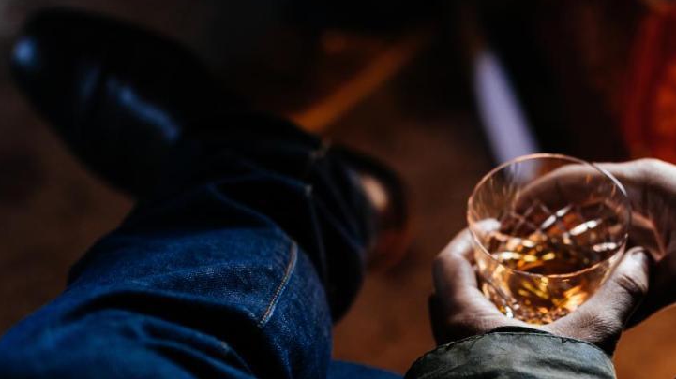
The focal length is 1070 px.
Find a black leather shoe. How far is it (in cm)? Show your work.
Location: (114, 93)
Endpoints: (19, 37), (239, 112)
Size in the image = sqrt((239 - 19)^2 + (112 - 37)^2) = 232 px
Physical size ≈ 17.9 cm
Depth = focal length * physical size / size in the image = 1070 * 17.9 / 232 = 82.6 cm
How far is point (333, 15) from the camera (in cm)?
106.0
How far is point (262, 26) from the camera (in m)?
1.13
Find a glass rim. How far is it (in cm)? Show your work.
Location: (569, 161)
Endpoints: (466, 198), (632, 221)
Size in the image = sqrt((632 - 466)^2 + (221 - 198)^2) = 168 px
Physical size ≈ 9.2 cm
Depth = focal length * physical size / size in the image = 1070 * 9.2 / 168 = 58.6 cm
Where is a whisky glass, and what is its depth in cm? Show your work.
Location: (547, 234)
Endpoints: (503, 313), (585, 161)
Size in the image = sqrt((585 - 503)^2 + (313 - 161)^2) = 173 px
Physical size ≈ 9.8 cm
Depth = focal length * physical size / size in the image = 1070 * 9.8 / 173 = 60.6 cm
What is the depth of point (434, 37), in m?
1.12
